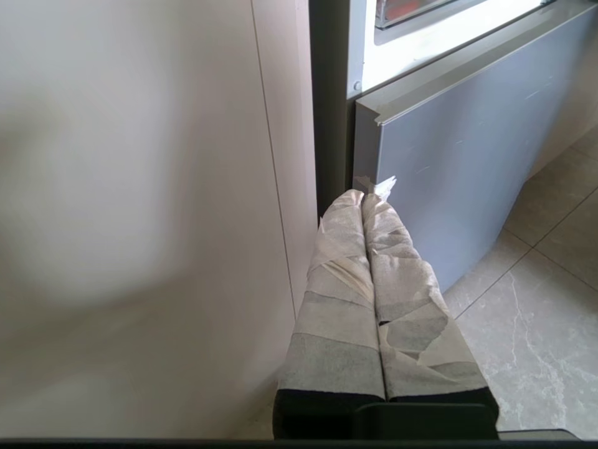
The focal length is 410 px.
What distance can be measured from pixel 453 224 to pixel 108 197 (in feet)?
2.224

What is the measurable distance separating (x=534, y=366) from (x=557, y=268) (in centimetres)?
37.1

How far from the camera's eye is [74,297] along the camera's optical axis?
447 mm

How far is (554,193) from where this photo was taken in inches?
57.83

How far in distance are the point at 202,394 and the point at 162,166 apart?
51.9cm

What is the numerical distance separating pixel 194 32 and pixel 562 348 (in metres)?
1.222

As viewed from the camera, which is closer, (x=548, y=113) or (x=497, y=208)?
(x=548, y=113)

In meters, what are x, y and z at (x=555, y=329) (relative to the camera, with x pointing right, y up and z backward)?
(0.744, -0.304, -1.129)

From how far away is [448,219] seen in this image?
0.814 m

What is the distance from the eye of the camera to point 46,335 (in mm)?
453

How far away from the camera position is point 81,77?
32.3 centimetres

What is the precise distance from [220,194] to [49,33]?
0.760 ft

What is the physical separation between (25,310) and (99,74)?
248mm

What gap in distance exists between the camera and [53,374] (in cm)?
49.5

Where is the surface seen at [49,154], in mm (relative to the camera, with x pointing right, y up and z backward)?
(-201, 56, -343)

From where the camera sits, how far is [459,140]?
62.6 centimetres

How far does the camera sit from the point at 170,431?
2.555 ft

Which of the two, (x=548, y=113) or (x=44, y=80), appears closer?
(x=44, y=80)

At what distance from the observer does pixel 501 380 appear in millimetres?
1044

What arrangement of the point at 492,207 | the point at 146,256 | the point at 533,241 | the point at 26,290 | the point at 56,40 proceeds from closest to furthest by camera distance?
the point at 56,40 → the point at 26,290 → the point at 146,256 → the point at 492,207 → the point at 533,241

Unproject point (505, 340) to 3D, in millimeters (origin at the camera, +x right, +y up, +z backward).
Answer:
(586, -328, -1117)

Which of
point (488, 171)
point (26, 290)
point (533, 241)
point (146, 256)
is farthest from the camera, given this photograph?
point (533, 241)
